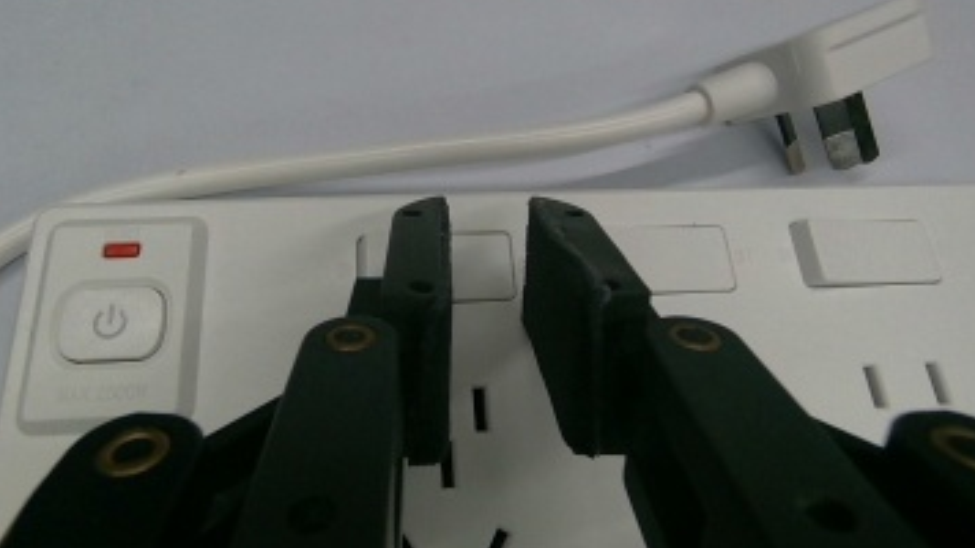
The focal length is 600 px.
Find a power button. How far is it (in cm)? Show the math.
Location: (110, 316)
Endpoints: (58, 326), (162, 326)
Apparent size = 162 - 58 = 104 px
Actual size: about 1.8 cm
Distance = focal length * actual size / apparent size = 600 * 1.8 / 104 = 10.4 cm
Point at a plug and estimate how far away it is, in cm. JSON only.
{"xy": [828, 64], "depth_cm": 12.7}
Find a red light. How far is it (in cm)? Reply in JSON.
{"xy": [119, 250], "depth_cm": 11.0}
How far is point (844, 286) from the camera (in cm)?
11.8
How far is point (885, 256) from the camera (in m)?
0.120
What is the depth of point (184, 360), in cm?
10.4
